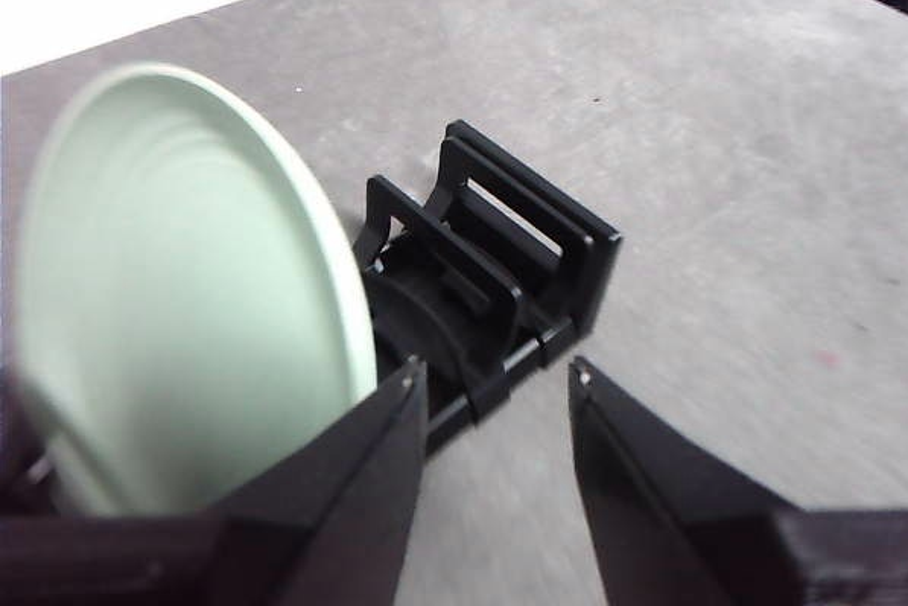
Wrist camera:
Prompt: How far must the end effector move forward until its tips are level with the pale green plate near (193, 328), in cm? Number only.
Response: 11.1

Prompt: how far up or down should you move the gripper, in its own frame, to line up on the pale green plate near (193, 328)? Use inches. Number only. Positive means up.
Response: -1.8

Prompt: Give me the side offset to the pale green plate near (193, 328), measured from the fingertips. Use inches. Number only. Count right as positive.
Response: -4.4

